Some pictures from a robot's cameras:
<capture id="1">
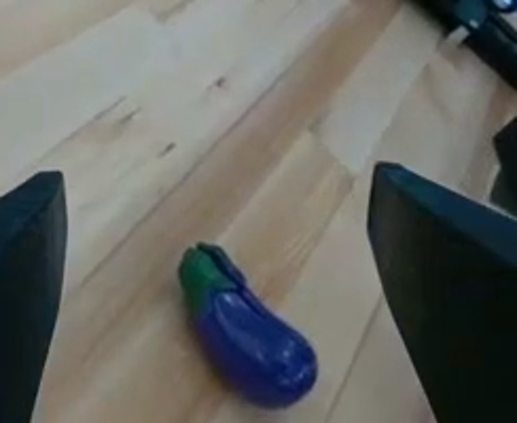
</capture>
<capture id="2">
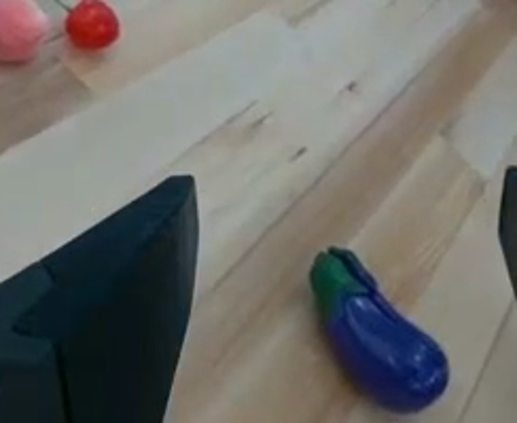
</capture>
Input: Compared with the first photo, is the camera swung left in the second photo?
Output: Yes
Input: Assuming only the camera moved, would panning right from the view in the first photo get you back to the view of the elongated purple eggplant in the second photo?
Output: No
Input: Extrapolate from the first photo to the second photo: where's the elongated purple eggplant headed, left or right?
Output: Right
